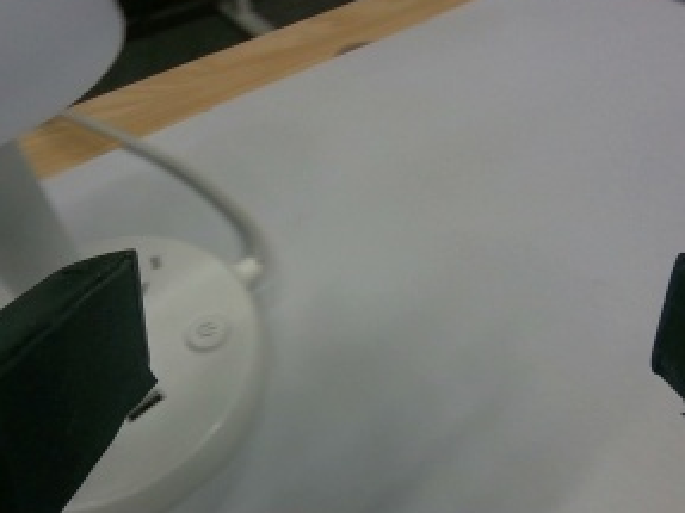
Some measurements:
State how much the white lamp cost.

The photo doesn't show what the lamp cost, so I can't tell.

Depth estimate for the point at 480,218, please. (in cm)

27.5 centimetres

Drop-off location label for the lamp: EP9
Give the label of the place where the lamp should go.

The lamp should go to EP9.

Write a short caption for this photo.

White lamp base on a covered table

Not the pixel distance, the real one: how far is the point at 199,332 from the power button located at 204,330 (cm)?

0.2 centimetres

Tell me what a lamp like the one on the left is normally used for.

It is normally used to light up a desk or table.

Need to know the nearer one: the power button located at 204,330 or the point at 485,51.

The power button located at 204,330

